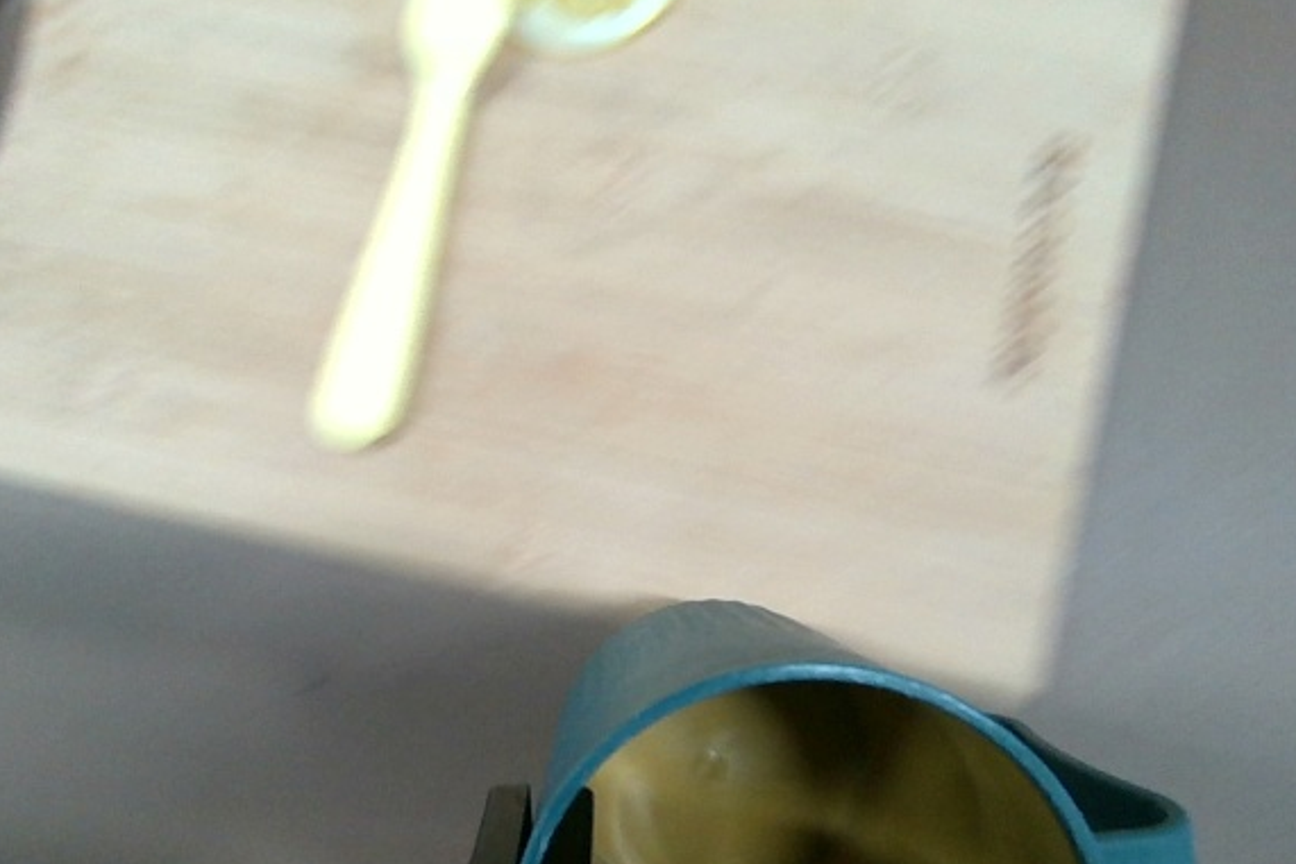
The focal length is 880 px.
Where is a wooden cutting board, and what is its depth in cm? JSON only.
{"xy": [784, 298], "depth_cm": 23.9}
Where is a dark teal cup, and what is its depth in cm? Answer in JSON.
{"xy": [763, 767], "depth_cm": 20.0}
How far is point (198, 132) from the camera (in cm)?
25.3
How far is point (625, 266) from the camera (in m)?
0.242
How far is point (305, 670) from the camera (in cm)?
26.1
